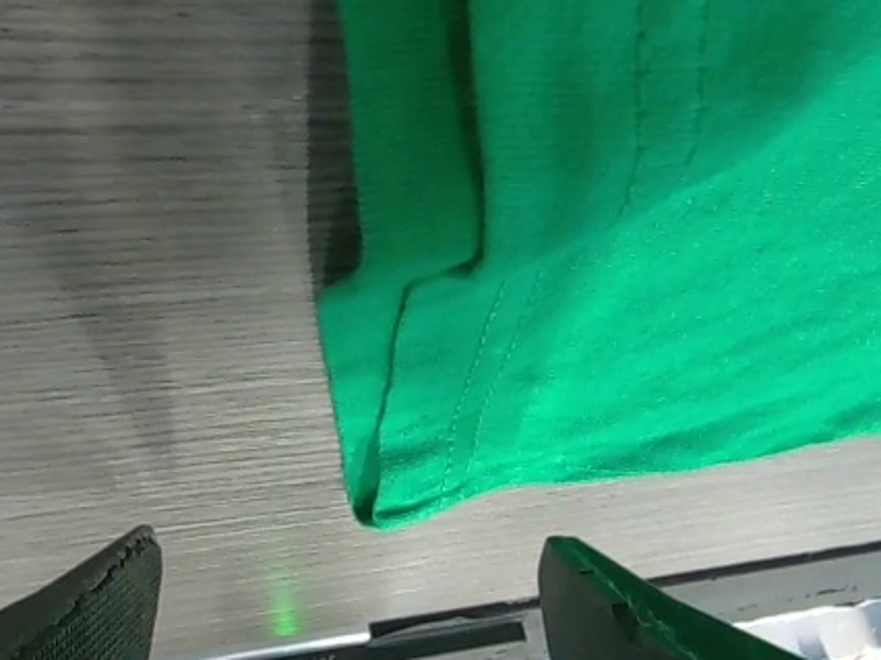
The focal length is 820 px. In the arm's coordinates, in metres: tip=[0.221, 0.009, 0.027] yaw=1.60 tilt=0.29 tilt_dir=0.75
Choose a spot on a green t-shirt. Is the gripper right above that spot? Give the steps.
Green t-shirt: pixel (646, 307)
Spot straight below the gripper: (339, 460)
Offset right in the image ≈ 0.049 m
Offset up in the image ≈ 0.038 m
Image right, in the arm's axes = (cos(yaw), sin(yaw)) = (cos(1.60), sin(1.60)) = (-0.029, 1.000)
Image up, in the arm's axes = (-sin(yaw), cos(yaw)) = (-1.000, -0.029)
Move = offset right * image right + offset up * image up = 0.049 * (-0.029, 1.000) + 0.038 * (-1.000, -0.029) = (-0.039, 0.048) m
Goal = tip + move = (0.221, 0.009) + (-0.039, 0.048) = (0.182, 0.057) m
Distance to move = sqrt((-0.039)^2 + 0.048^2) = 0.062 m
Lined up (within 0.02 m)? 0.062 >= 0.02, so no
